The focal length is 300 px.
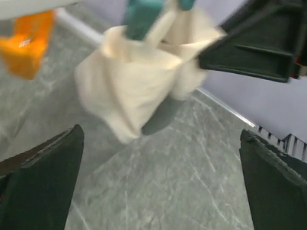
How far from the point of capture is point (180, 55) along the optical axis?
9.19 inches

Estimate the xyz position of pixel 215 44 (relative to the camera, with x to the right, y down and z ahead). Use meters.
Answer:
(0.050, -0.057, 0.234)

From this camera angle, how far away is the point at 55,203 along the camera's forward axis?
12.0 cm

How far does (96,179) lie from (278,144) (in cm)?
48.4

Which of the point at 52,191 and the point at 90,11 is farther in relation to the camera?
the point at 90,11

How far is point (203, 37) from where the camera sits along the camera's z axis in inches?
9.24

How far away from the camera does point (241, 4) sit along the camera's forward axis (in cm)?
63.8

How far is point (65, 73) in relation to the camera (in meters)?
0.630

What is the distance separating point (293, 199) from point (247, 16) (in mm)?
211

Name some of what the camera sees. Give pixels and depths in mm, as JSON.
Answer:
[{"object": "underwear", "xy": [137, 78], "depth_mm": 204}]

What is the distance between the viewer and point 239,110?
0.811 metres

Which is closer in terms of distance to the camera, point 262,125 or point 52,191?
point 52,191

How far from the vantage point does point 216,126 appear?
0.694 metres

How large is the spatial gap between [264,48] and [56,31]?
578 millimetres

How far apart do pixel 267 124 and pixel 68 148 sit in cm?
74.6

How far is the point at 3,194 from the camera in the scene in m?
0.085

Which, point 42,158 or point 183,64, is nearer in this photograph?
point 42,158

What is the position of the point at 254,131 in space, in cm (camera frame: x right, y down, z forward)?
(25.5, 4.1, 74.4)
